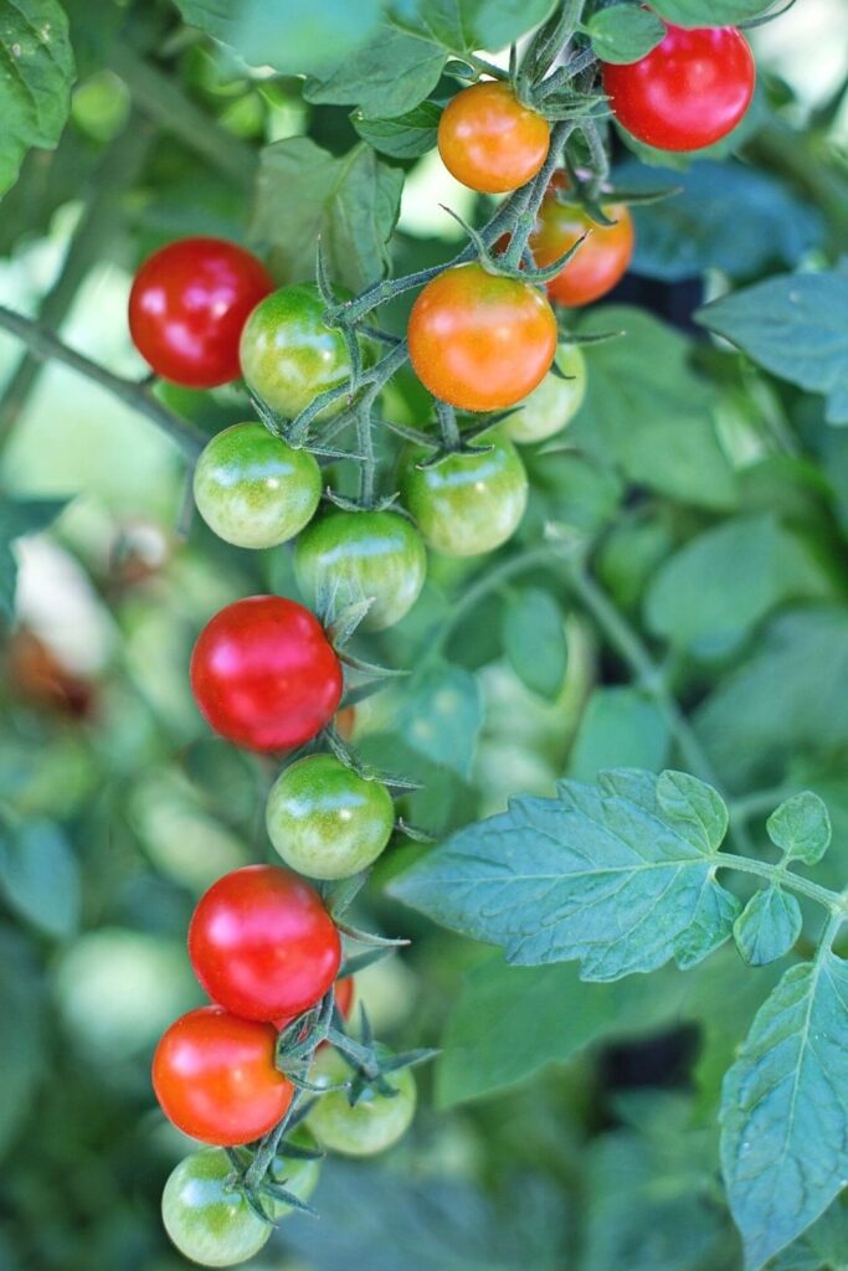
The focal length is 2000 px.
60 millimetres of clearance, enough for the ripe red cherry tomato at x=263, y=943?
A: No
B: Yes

B

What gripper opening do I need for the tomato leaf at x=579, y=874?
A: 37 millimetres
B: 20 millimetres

A

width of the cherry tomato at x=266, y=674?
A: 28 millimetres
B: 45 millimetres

A

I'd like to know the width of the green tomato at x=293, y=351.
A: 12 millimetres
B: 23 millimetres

B

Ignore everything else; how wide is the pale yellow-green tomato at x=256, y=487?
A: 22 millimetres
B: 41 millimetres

A

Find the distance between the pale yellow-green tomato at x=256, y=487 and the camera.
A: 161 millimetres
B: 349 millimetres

B

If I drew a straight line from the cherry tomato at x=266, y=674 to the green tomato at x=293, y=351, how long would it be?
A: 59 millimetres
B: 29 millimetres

A

